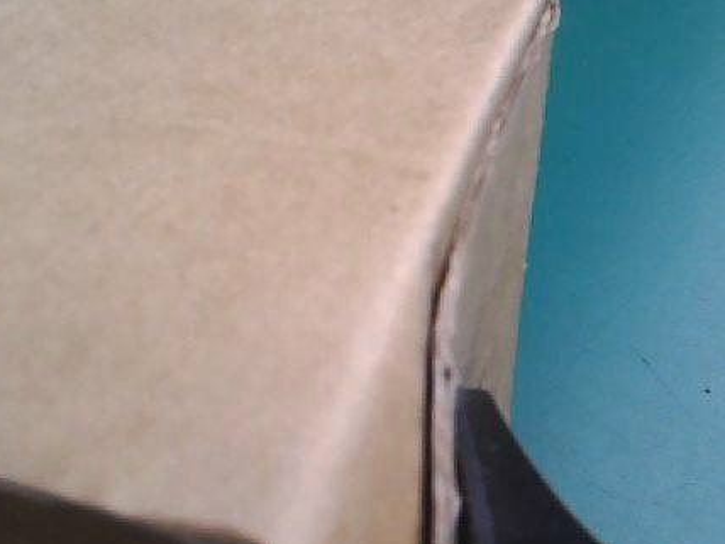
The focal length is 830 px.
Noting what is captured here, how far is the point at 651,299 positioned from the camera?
0.988 feet

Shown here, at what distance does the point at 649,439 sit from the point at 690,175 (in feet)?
0.411

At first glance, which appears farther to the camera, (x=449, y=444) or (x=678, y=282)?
(x=678, y=282)

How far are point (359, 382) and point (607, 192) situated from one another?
282mm

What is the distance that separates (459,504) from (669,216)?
0.263 m

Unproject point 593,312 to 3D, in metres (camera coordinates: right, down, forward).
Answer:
(0.084, 0.015, 0.301)

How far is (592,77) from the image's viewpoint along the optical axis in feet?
1.250

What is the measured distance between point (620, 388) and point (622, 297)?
0.131ft

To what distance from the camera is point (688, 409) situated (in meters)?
0.270

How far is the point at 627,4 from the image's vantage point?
41.3 cm

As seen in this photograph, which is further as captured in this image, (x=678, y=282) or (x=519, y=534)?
(x=678, y=282)

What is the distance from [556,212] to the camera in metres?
0.333

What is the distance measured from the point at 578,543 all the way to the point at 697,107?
0.323 meters

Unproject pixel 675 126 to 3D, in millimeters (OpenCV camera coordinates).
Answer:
(136, -63, 356)

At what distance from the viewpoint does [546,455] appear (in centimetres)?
26.8

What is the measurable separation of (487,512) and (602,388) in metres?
0.206

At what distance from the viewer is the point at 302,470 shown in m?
0.069

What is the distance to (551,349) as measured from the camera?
0.961 feet

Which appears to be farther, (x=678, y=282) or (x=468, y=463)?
(x=678, y=282)

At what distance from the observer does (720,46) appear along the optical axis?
38.5 centimetres

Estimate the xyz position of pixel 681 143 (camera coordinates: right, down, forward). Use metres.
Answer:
(0.136, -0.055, 0.349)
